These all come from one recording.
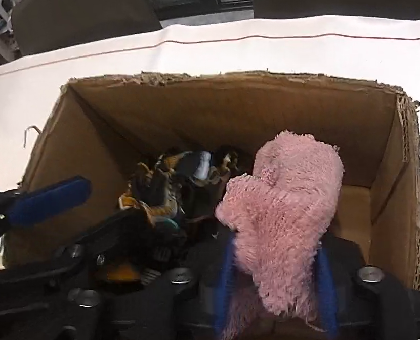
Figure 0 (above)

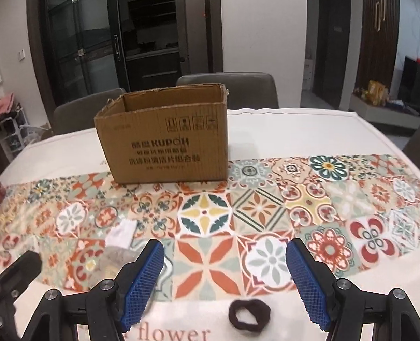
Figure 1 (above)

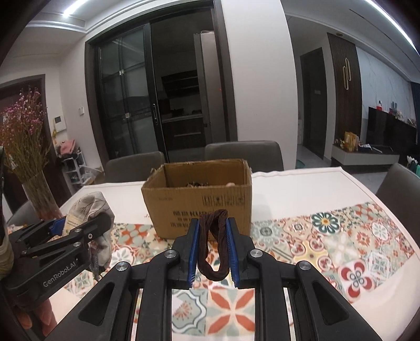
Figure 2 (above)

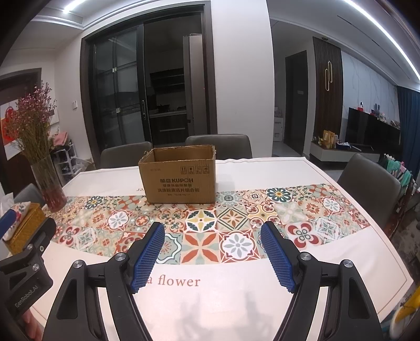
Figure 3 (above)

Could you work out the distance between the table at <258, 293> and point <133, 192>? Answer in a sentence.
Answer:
The 3D distance between the table at <258, 293> and point <133, 192> comes to 562 millimeters.
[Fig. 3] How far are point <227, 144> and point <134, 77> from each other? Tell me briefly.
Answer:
Point <227, 144> and point <134, 77> sit about 1365 millimeters from each other.
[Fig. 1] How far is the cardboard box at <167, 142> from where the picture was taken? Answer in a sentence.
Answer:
Judging by eye, the cardboard box at <167, 142> is 347 millimeters from the camera.
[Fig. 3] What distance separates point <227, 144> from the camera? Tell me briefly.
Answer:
The photo places point <227, 144> at a depth of 882 millimeters.
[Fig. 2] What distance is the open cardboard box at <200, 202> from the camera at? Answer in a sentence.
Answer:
Judging by eye, the open cardboard box at <200, 202> is 317 millimeters from the camera.
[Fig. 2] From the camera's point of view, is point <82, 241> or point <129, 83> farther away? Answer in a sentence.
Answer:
Checking point <129, 83> against point <82, 241>, the farther from the camera turns out to be point <129, 83>.
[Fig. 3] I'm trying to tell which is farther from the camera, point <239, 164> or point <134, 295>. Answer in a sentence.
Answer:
Looking at point <239, 164> and point <134, 295>, the one further back is point <239, 164>.
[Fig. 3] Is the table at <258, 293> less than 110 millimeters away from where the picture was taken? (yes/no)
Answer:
No.
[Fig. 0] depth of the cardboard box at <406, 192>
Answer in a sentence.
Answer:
The camera is separated from the cardboard box at <406, 192> by 119 millimeters.
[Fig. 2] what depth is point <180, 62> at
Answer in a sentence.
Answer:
The estimated depth of point <180, 62> from the camera is 2720 millimeters.
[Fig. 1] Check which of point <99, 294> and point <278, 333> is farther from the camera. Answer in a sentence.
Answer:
In terms of distance to the camera, between point <99, 294> and point <278, 333> the larger belongs to point <278, 333>.
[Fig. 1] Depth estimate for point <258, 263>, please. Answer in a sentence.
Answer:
The distance between the camera and point <258, 263> comes out to 258 millimeters.
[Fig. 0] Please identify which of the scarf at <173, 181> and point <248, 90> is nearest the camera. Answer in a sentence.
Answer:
From the camera's viewpoint, the closer of the scarf at <173, 181> and point <248, 90> is point <248, 90>.
